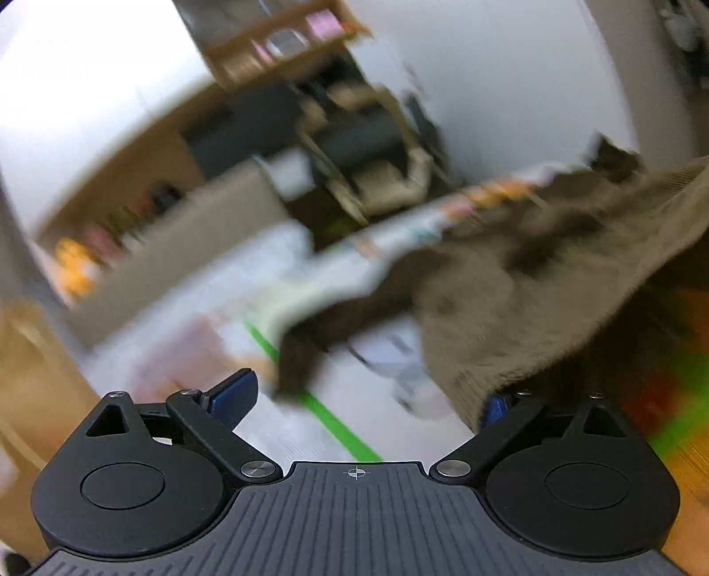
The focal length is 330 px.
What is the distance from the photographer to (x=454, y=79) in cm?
119.5

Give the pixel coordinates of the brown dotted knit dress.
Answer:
[510, 311]

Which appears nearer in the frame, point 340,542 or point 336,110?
point 340,542

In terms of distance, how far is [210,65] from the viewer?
4.304 feet

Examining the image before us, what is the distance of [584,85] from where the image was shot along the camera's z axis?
0.636 metres

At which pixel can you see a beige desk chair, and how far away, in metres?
[381,177], 1.385 metres

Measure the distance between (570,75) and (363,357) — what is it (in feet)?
3.197

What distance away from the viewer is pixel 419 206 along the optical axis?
4.415 feet

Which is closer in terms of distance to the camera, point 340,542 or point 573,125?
point 340,542

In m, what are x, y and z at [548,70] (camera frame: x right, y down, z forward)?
(0.586, -0.687, 0.722)

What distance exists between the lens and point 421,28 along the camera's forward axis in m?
1.116

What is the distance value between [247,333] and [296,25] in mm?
2030

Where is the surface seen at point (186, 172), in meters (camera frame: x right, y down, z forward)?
(-1.022, -0.743, 1.737)

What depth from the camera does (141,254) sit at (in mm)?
1395

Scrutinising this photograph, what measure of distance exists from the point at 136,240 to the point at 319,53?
5.158 ft

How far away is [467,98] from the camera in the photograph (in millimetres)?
1210

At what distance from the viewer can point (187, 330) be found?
61.9 cm

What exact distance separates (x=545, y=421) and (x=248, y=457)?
0.081m
